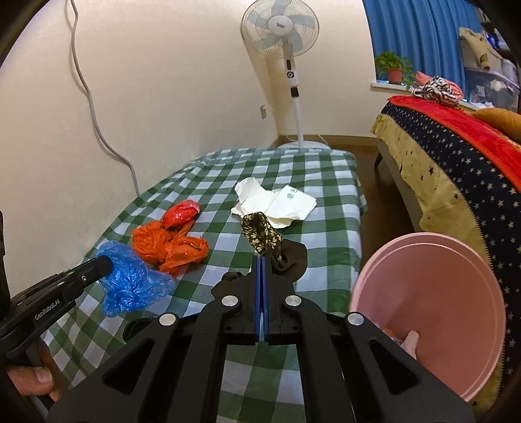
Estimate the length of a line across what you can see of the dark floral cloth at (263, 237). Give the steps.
Actual span ≈ 4.3 cm
Edges: (245, 215), (282, 260)
Span in the image = √((282 - 245)² + (260 - 215)²) = 58 px
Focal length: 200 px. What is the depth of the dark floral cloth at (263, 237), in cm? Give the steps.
Distance = focal length × actual span / span in the image = 200 × 4.3 / 58 = 14.8 cm
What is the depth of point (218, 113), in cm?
74.0
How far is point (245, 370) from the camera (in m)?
0.137
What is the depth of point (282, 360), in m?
0.138
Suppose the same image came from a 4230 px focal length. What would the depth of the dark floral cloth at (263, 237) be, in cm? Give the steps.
Distance = focal length × actual span / span in the image = 4230 × 4.3 / 58 = 313.6 cm
